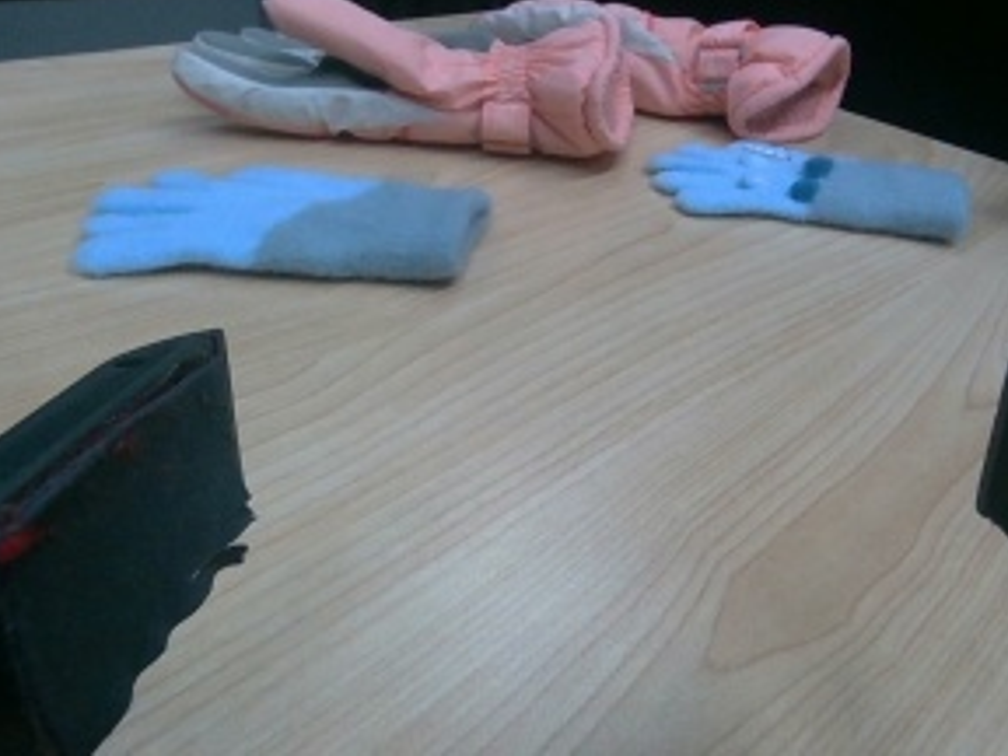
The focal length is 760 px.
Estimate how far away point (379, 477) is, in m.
0.179
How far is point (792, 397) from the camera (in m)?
0.219
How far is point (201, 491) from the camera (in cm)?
7.8
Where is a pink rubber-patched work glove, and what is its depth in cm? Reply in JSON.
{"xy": [747, 71], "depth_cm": 38.2}
